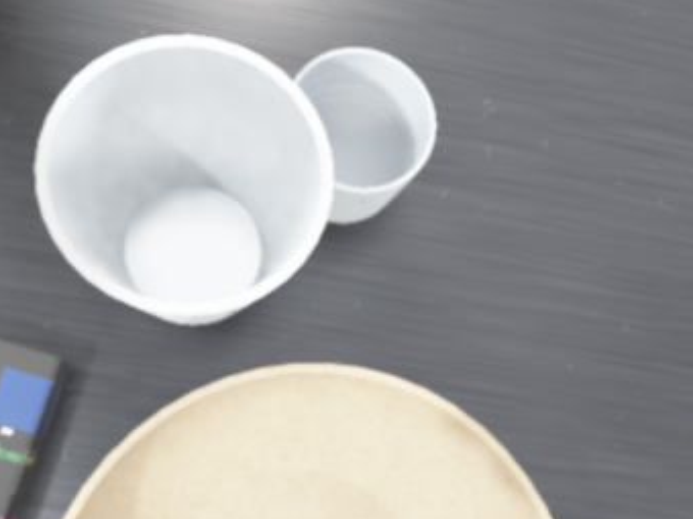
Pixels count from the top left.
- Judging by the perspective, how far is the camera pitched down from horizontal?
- approximately 73 deg
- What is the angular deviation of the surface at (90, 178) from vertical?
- approximately 8 deg
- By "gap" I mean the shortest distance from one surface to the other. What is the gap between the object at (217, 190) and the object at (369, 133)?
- approximately 0.3 inches
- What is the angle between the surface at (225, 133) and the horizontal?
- approximately 82 deg
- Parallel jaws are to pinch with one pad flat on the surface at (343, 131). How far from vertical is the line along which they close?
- approximately 0 deg
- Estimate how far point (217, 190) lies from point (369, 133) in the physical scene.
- approximately 2.7 inches
